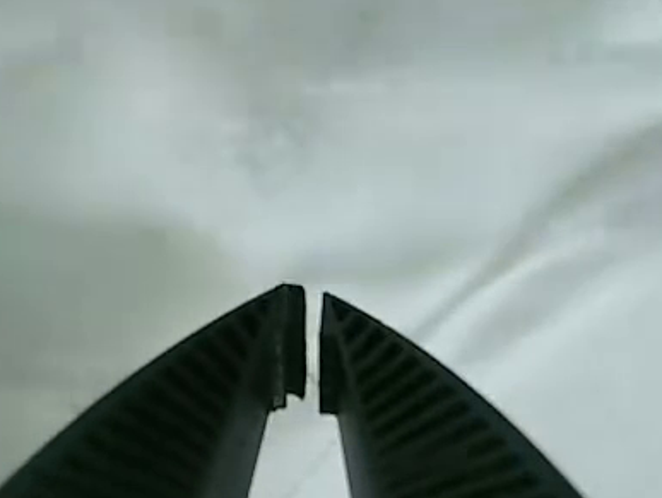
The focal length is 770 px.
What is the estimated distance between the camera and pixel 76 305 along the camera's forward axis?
0.194 m

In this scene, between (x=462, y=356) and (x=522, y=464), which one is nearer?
(x=522, y=464)

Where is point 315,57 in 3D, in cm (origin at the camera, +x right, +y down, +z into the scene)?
(-0.3, -4.2, 16.8)

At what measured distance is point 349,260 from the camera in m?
0.186

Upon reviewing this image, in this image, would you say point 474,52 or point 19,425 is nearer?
point 474,52

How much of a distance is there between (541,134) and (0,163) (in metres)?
0.125

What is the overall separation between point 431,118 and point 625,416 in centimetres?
9.4

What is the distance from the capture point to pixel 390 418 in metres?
0.102

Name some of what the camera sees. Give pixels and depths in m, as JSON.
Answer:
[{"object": "white shirt", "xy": [298, 48], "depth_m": 0.167}]

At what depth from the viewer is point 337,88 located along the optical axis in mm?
170

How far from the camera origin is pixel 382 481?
0.298 feet

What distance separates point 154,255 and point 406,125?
68 mm

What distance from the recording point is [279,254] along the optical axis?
186mm

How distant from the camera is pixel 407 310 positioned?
0.190m

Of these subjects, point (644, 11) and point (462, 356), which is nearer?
point (644, 11)

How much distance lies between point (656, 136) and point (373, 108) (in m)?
0.064

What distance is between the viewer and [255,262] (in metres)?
0.187

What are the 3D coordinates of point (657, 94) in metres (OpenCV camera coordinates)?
(0.072, -0.034, 0.167)
